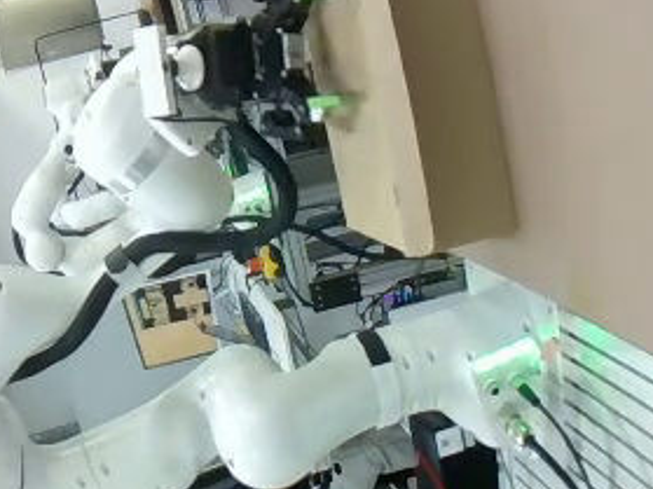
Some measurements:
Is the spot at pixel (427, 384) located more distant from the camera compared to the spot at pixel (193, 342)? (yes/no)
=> No
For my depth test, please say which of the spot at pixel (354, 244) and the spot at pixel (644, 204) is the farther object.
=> The spot at pixel (354, 244)
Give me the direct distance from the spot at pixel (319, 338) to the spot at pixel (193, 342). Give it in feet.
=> 3.3 ft
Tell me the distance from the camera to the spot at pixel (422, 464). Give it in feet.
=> 7.9 ft
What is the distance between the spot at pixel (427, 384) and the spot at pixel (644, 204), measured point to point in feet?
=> 1.6 ft
